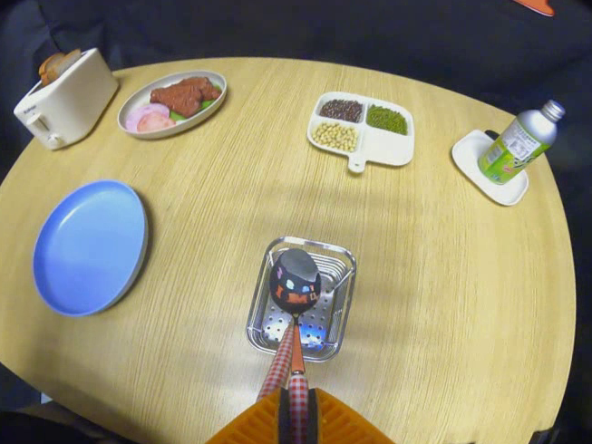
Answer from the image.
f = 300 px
**Question:** Say whether the green-labelled bottle at [517, 144] is located less than 70 cm from the camera that shot this.
**Answer:** Yes

**Question:** Q: distance between the surface at [318, 139] and the blue plate at [91, 246]?
**Answer:** That's roughly 36 cm.

**Question:** how far away is the green-labelled bottle at [517, 144] from the table at [437, 295]
**Answer:** That's roughly 26 cm.

**Question:** Tell me how far into the scene the table at [437, 295] sits, measured from the camera.
**Answer:** 31 cm or so.

**Question:** What is the distance between the camera and the surface at [425, 419]?
**Answer:** Around 24 cm.

**Question:** Which sits closer to the camera, the blue plate at [91, 246] or the surface at [175, 419], in this frame?
**Answer:** The surface at [175, 419] sits closer.

**Question:** The surface at [224, 197] is how far from the camera?
**Answer:** Estimated at 38 cm.

**Question:** In this picture, how far from the camera is the surface at [318, 139]?
**Answer:** Around 41 cm.

